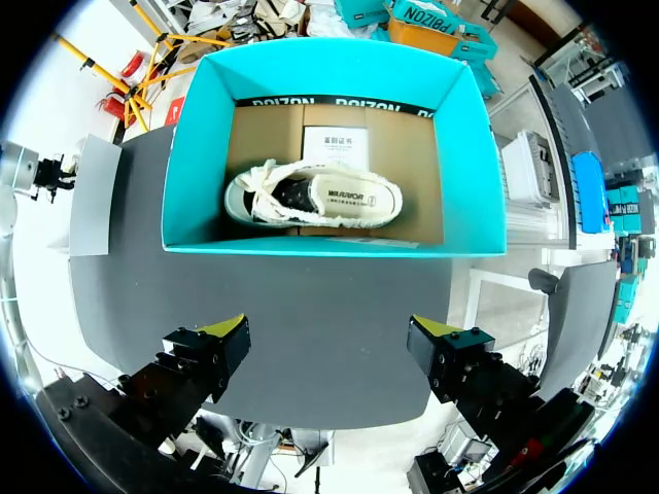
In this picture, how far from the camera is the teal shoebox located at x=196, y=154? About 0.241 m
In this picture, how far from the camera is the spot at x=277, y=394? About 0.353 m
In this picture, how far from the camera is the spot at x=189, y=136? About 0.219 m
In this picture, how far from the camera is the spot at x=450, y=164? About 0.308 m
